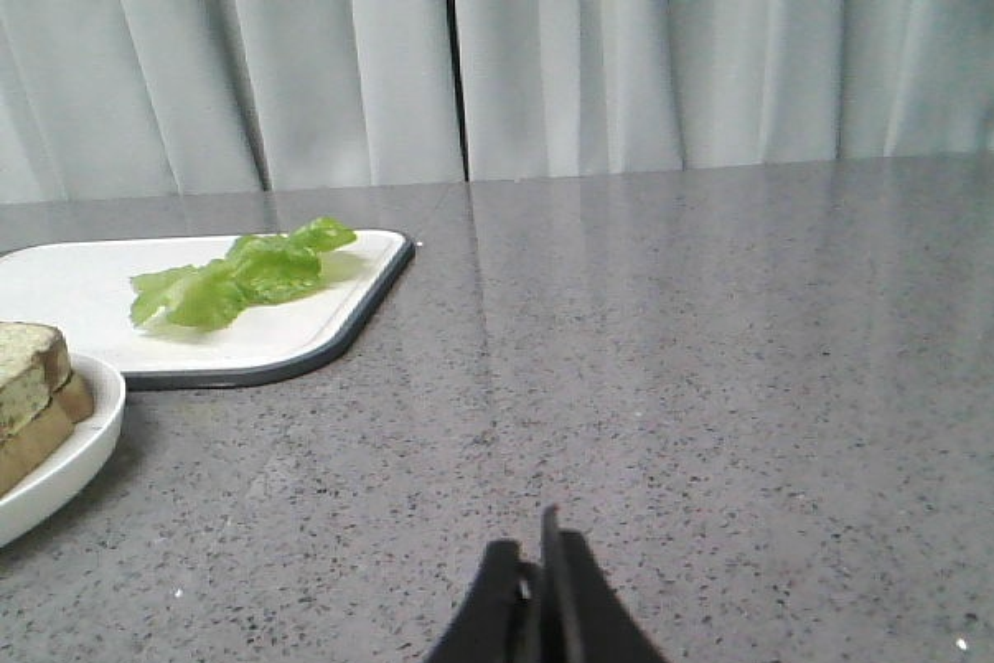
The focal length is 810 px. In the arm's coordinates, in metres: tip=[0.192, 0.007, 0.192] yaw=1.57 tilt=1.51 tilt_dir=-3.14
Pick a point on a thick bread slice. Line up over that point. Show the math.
Thick bread slice: at (50, 429)
Spot straight below the gripper: below the picture
Error right in the picture ≈ -0.202 m
Error up in the picture ≈ 0.199 m
Picture right, in the arm's axes = (cos(yaw), sin(yaw)) = (cos(1.57), sin(1.57)) = (0.001, 1.000)
Picture up, in the arm's axes = (-sin(yaw), cos(yaw)) = (-1.000, 0.001)
Move = error right × picture right + error up × picture up = -0.202 × (0.001, 1.000) + 0.199 × (-1.000, 0.001) = (-0.199, -0.202) m
Target = tip + move = (0.192, 0.007) + (-0.199, -0.202) = (-0.007, -0.195) m
Length of the move = √((-0.199)² + (-0.202)²) = 0.284 m
Lined up before moving (within 0.02 m)? 0.284 ≥ 0.02, so no
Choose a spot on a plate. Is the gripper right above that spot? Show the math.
Plate: at (50, 487)
Spot straight below the gripper: below the picture
Error right in the picture ≈ -0.174 m
Error up in the picture ≈ 0.148 m
Picture right, in the arm's axes = (cos(yaw), sin(yaw)) = (cos(1.57), sin(1.57)) = (0.001, 1.000)
Picture up, in the arm's axes = (-sin(yaw), cos(yaw)) = (-1.000, 0.001)
Move = error right × picture right + error up × picture up = -0.174 × (0.001, 1.000) + 0.148 × (-1.000, 0.001) = (-0.148, -0.174) m
Target = tip + move = (0.192, 0.007) + (-0.148, -0.174) = (0.044, -0.167) m
Length of the move = √((-0.148)² + (-0.174)²) = 0.228 m
Lined up (within 0.02 m)? 0.228 ≥ 0.02, so no
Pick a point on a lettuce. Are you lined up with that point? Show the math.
Lettuce: at (266, 271)
Spot straight below the gripper: below the picture
Error right in the picture ≈ -0.161 m
Error up in the picture ≈ 0.366 m
Picture right, in the arm's axes = (cos(yaw), sin(yaw)) = (cos(1.57), sin(1.57)) = (0.001, 1.000)
Picture up, in the arm's axes = (-sin(yaw), cos(yaw)) = (-1.000, 0.001)
Move = error right × picture right + error up × picture up = -0.161 × (0.001, 1.000) + 0.366 × (-1.000, 0.001) = (-0.366, -0.161) m
Target = tip + move = (0.192, 0.007) + (-0.366, -0.161) = (-0.174, -0.154) m
Length of the move = √((-0.366)² + (-0.161)²) = 0.400 m
Lined up (within 0.02 m)? 0.400 ≥ 0.02, so no
